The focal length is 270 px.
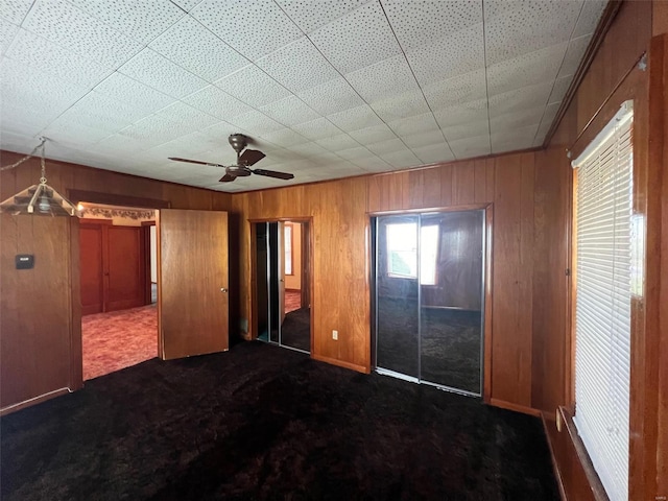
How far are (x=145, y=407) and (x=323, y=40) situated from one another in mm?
3373

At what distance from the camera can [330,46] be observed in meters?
1.20

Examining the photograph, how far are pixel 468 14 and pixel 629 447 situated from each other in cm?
158

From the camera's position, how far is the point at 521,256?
2.54 metres

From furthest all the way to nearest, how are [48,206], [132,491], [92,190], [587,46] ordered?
1. [92,190]
2. [48,206]
3. [132,491]
4. [587,46]

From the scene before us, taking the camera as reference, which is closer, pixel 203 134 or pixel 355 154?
pixel 203 134

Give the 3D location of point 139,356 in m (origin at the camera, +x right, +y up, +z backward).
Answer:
(-2.76, -1.50, -3.82)

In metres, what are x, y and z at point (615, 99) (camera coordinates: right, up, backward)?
(1.02, 0.55, -0.97)

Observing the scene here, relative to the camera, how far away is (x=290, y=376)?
3.27 meters

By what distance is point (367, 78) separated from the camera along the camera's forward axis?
1440 mm

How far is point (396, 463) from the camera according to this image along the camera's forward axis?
1962 millimetres

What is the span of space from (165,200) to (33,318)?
1.87 metres

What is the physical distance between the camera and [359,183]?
343cm

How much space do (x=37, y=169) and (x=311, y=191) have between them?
2889mm

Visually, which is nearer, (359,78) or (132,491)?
(359,78)

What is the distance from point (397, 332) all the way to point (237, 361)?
2.41 meters

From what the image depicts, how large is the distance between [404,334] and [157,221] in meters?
3.96

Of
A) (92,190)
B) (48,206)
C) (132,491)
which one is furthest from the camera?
(92,190)

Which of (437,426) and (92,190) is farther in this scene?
(92,190)

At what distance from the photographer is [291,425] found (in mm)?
2367

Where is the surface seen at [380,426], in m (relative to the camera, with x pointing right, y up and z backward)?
(0.41, -1.54, -2.36)

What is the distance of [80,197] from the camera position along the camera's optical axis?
3.01m

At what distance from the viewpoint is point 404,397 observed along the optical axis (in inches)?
111
